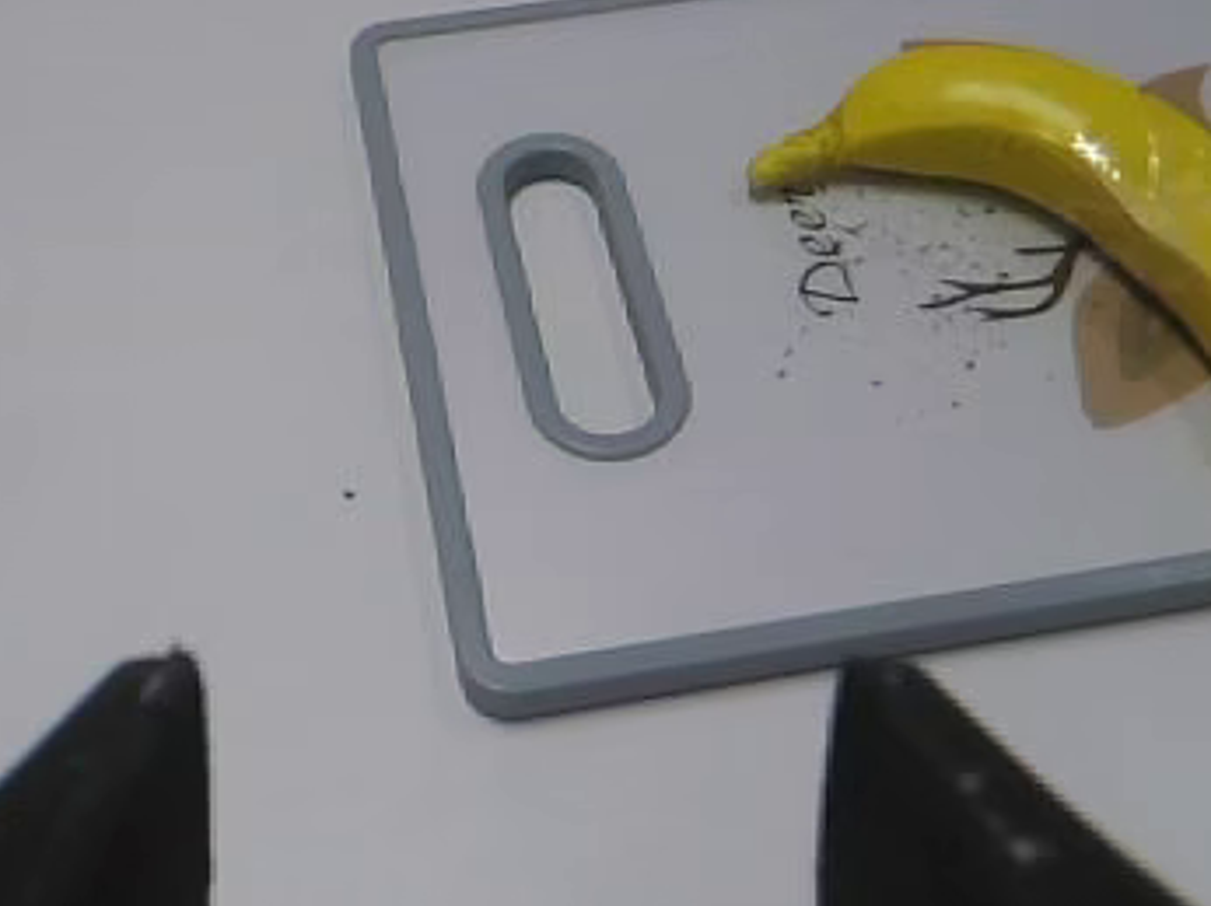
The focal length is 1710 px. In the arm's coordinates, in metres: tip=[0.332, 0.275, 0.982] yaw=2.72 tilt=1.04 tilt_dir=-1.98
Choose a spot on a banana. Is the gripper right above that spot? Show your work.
Banana: at (1041, 127)
Where the gripper would land: below the image
Gap right in the image ≈ 0.132 m
Gap up in the image ≈ 0.265 m
Image right, in the arm's axes = (cos(yaw), sin(yaw)) = (cos(2.72), sin(2.72)) = (-0.912, 0.409)
Image up, in the arm's axes = (-sin(yaw), cos(yaw)) = (-0.409, -0.912)
Move = gap right · image right + gap up · image up = 0.132 · (-0.912, 0.409) + 0.265 · (-0.409, -0.912) = (-0.229, -0.188) m
Goal = tip + move = (0.332, 0.275) + (-0.229, -0.188) = (0.103, 0.087) m
Length of the move = √((-0.229)² + (-0.188)²) = 0.296 m
Lined up (within 0.02 m)? 0.296 ≥ 0.02, so no
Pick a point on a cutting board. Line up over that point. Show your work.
Cutting board: at (862, 418)
Where the gripper would land: below the image
Gap right in the image ≈ 0.083 m
Gap up in the image ≈ 0.195 m
Image right, in the arm's axes = (cos(yaw), sin(yaw)) = (cos(2.72), sin(2.72)) = (-0.912, 0.409)
Image up, in the arm's axes = (-sin(yaw), cos(yaw)) = (-0.409, -0.912)
Move = gap right · image right + gap up · image up = 0.083 · (-0.912, 0.409) + 0.195 · (-0.409, -0.912) = (-0.155, -0.144) m
Goal = tip + move = (0.332, 0.275) + (-0.155, -0.144) = (0.177, 0.131) m
Length of the move = √((-0.155)² + (-0.144)²) = 0.212 m
Lined up before moving (within 0.02 m)? 0.212 ≥ 0.02, so no
